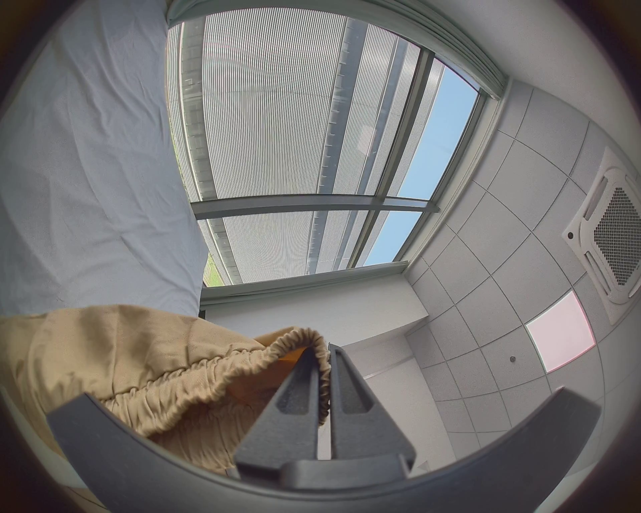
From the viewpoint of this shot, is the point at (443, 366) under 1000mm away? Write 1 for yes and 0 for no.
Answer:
0
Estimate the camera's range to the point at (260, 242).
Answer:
156.7cm or so.
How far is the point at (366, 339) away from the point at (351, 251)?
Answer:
Best guess: 110.0cm.
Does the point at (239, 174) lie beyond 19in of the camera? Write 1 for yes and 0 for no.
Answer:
1
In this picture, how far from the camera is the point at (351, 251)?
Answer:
About 217.2cm from the camera.
